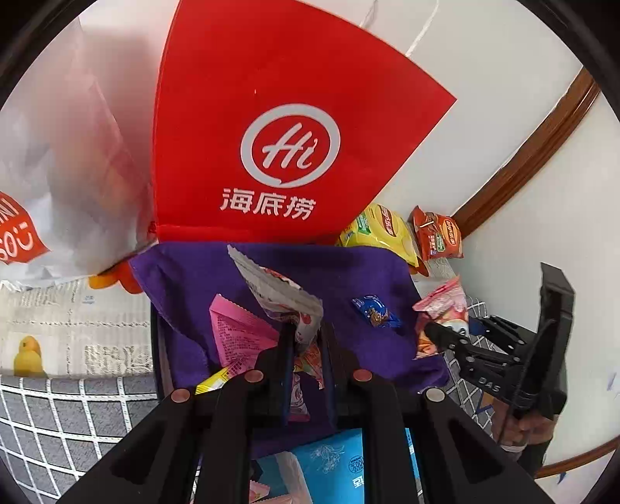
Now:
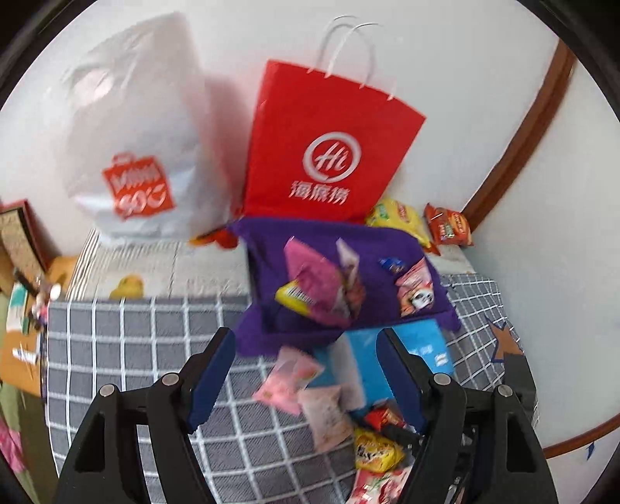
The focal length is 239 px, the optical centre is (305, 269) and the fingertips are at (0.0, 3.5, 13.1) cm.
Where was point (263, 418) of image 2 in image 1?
out of view
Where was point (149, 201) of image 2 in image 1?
[19, 243]
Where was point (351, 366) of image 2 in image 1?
[303, 495]
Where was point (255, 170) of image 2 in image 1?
[160, 174]
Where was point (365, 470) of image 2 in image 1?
out of view
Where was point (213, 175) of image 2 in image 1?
[95, 190]
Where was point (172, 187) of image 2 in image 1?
[35, 223]
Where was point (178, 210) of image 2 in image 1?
[55, 252]
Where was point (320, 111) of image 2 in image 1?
[266, 69]
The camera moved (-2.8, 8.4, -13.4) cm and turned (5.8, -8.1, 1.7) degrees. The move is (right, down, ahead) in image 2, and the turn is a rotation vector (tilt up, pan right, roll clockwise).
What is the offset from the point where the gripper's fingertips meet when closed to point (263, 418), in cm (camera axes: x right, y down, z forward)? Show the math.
Match in image 1: out of view, so can't triangulate
Depth ≈ 21.8 cm
Right of the camera ≈ -4.5 cm
Down from the camera ≈ 15.9 cm
Offset = (right, down, depth) - fingertips = (-4.5, 15.9, 21.8) - (0.0, 3.5, 13.1) = (-4.5, 12.4, 8.7) cm
If I closed now, would that point be between the fingertips? no
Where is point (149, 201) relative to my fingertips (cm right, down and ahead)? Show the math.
Match in image 1: (19, 243)
Lens distortion: too large to triangulate
Depth ≈ 25.1 cm
Right of the camera ≈ -20.2 cm
Down from the camera ≈ -8.9 cm
Offset = (right, down, depth) - fingertips = (-20.2, -8.9, 25.1) - (0.0, 3.5, 13.1) = (-20.2, -12.4, 12.0) cm
If I closed now, would that point be between the fingertips? no
